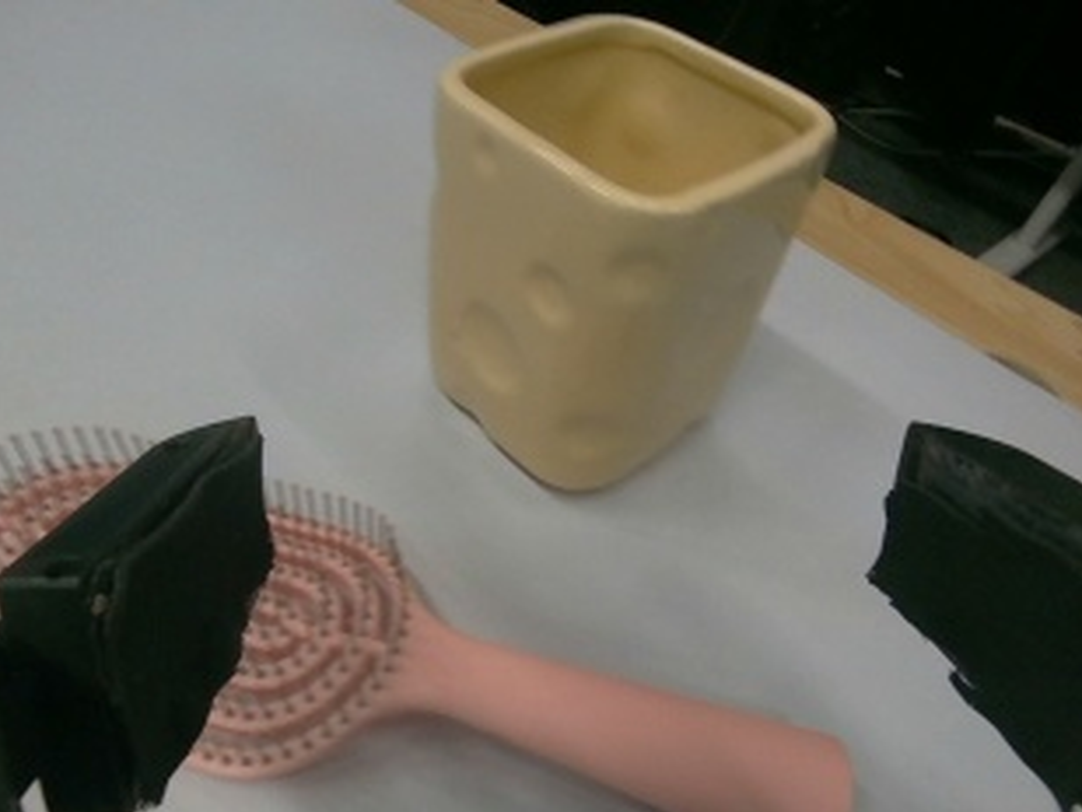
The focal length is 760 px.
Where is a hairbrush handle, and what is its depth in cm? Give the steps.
Pixel: (737, 771)
Opposite edges: (612, 785), (642, 688)
Size in the image = √((642 - 612)² + (785 - 688)²) = 102 px
True size ≈ 2.3 cm
Depth = focal length · true size / size in the image = 760 · 2.3 / 102 = 17.1 cm
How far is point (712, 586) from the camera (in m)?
0.228
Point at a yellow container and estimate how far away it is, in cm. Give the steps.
Pixel: (635, 152)
Opposite edges: (438, 181), (755, 321)
Size in the image = √((755 - 438)² + (321 - 181)²) = 347 px
True size ≈ 10.0 cm
Depth = focal length · true size / size in the image = 760 · 10.0 / 347 = 21.9 cm
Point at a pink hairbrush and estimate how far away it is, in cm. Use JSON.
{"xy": [355, 659], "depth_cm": 18.6}
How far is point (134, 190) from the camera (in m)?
0.333
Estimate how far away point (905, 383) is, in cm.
29.5
